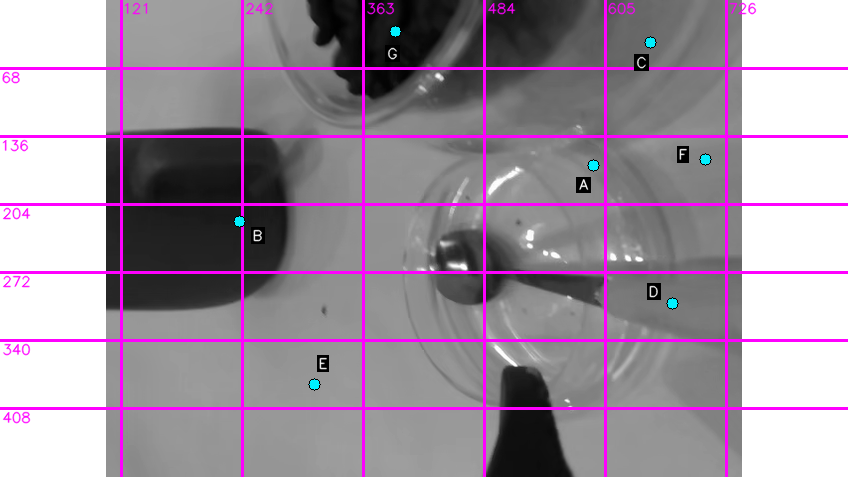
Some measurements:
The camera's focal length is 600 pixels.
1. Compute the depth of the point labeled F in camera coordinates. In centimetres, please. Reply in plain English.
Somewhere near 14.9 centimetres.
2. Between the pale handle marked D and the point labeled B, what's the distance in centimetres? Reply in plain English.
approx 19.8 centimetres
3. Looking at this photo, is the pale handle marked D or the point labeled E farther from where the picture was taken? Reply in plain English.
That's the point labeled E.
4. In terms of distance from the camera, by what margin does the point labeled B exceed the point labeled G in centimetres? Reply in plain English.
Close to 15.2 centimetres.
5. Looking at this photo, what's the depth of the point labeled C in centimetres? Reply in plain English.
It's 15.8 centimetres away.
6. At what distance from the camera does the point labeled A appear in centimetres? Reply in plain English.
Somewhere near 17.2 centimetres.
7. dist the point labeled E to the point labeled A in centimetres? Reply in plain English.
Close to 18.3 centimetres.
